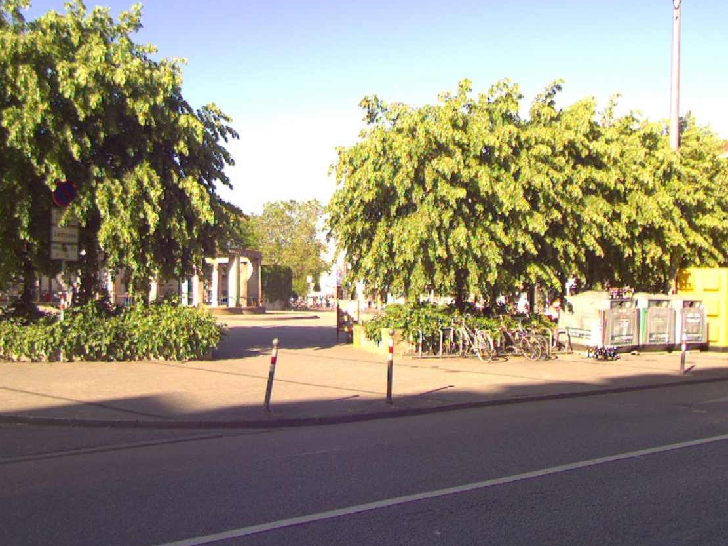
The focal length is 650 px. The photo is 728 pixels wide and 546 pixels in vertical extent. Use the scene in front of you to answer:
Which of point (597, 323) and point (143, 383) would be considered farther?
point (597, 323)

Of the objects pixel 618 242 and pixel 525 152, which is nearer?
pixel 525 152

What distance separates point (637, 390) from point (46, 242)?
11289 mm

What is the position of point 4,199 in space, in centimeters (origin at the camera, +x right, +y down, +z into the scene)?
(-693, -137, 1185)

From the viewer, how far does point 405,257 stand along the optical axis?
17246mm

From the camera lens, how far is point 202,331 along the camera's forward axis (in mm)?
13854

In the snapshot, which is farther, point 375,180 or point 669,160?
point 669,160

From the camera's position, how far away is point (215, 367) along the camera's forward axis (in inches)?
476

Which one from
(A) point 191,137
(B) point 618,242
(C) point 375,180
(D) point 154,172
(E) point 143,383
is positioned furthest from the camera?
(B) point 618,242

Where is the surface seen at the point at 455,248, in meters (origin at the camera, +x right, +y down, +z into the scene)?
(2.19, -0.57, 16.07)

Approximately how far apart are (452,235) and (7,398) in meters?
10.4

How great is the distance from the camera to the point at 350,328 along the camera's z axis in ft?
58.3

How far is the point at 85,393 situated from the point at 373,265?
9246 millimetres

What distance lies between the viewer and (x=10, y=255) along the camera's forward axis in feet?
43.0

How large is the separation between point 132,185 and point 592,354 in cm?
1170

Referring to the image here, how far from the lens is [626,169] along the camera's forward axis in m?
19.2

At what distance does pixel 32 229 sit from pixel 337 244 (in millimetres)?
7910

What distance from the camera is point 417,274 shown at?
16.4 metres

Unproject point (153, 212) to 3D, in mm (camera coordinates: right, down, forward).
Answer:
(-4248, -1187, 12660)

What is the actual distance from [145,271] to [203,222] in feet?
6.09

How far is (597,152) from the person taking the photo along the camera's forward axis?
18.9 meters

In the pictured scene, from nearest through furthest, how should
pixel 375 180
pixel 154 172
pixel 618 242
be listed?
pixel 154 172
pixel 375 180
pixel 618 242

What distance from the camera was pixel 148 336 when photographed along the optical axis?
44.0 feet
